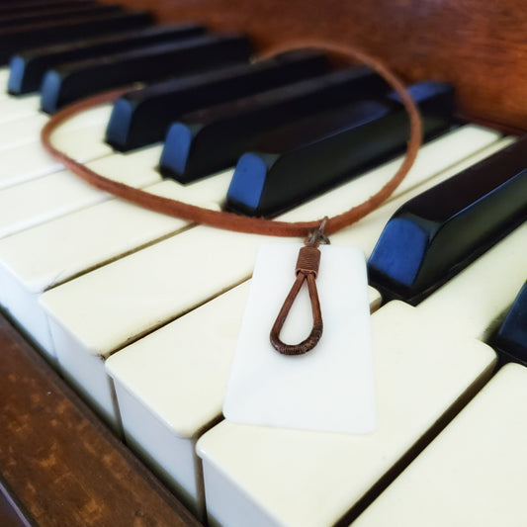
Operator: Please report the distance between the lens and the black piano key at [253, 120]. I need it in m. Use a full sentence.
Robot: The black piano key at [253, 120] sits 0.257 m from the camera.
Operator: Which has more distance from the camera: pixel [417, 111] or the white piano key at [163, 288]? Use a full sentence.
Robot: Between pixel [417, 111] and the white piano key at [163, 288], the one that lies farther from the camera is pixel [417, 111].
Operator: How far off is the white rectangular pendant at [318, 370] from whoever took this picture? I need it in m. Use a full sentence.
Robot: Seen from the camera, the white rectangular pendant at [318, 370] lies at a depth of 0.180 m.
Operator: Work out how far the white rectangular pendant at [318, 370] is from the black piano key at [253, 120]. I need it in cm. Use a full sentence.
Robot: Measured point to point, the white rectangular pendant at [318, 370] and the black piano key at [253, 120] are 10.0 cm apart.
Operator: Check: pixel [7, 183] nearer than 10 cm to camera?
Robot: no
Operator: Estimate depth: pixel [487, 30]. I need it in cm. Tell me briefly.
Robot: The range from the camera to pixel [487, 30] is 25.5 cm.
